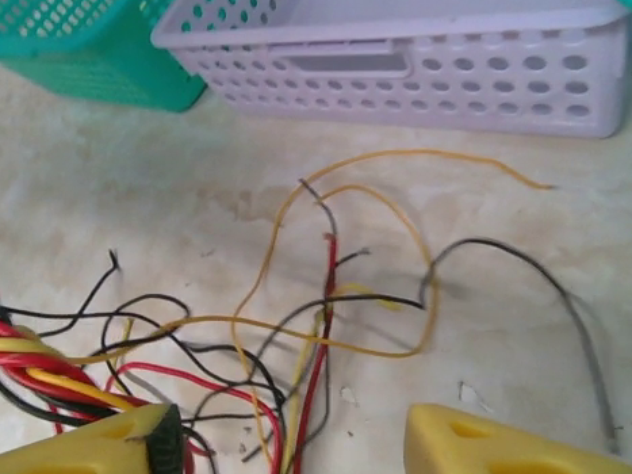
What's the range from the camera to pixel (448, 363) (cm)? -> 22.7 centimeters
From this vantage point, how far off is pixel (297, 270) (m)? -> 0.283 meters
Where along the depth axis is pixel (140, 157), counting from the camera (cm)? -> 39.5 centimeters
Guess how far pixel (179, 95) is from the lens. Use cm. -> 38.4 centimeters
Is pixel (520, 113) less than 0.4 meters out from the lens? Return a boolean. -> true
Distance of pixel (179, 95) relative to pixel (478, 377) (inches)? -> 11.2 inches
